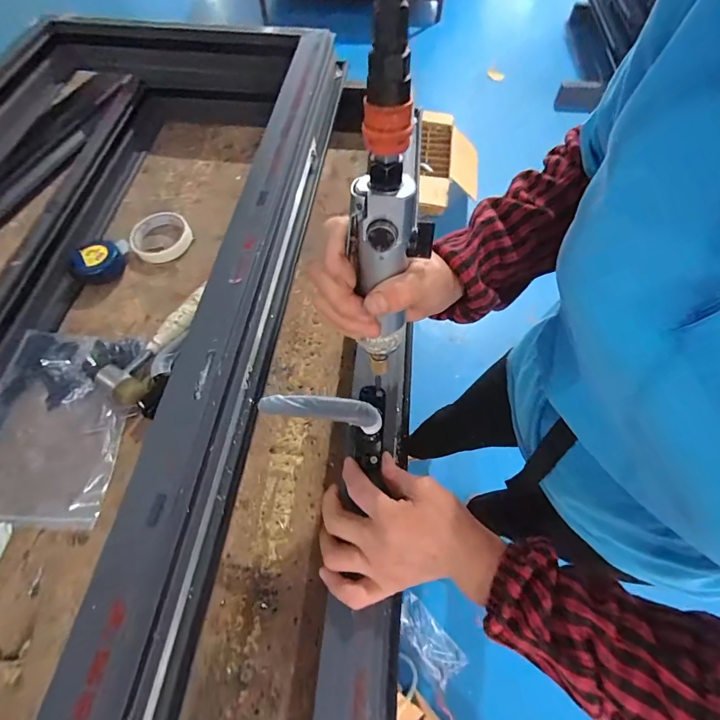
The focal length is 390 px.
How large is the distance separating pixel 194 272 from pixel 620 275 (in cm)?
54.6

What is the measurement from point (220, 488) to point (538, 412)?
13.34 inches

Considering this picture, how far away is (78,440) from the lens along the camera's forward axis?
0.468 m

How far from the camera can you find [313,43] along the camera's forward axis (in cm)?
64.1

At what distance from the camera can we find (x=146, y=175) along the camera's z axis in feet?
2.217

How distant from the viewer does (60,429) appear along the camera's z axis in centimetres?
46.8

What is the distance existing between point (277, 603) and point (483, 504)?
0.385 metres

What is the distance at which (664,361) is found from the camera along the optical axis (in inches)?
8.25

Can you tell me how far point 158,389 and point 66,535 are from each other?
0.585ft

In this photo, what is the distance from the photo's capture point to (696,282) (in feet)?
0.613

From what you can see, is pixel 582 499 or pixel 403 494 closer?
pixel 403 494

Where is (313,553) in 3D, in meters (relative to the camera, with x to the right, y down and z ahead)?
(-0.050, 0.207, 0.412)

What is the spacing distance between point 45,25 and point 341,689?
1038mm

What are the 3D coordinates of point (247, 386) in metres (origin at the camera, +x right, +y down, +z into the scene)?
(-0.119, 0.028, 0.408)

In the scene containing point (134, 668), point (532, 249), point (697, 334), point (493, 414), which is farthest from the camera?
point (493, 414)

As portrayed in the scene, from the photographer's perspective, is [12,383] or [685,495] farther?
[12,383]

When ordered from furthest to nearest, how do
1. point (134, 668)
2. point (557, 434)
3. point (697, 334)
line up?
point (557, 434) > point (134, 668) > point (697, 334)

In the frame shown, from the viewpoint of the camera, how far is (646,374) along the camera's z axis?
222mm

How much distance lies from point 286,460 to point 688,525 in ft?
1.200

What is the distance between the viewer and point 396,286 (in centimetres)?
25.9

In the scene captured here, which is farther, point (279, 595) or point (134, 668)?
point (279, 595)

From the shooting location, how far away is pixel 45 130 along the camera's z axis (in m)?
0.711

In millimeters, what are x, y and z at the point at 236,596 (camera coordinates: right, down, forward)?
(-128, 244, 397)
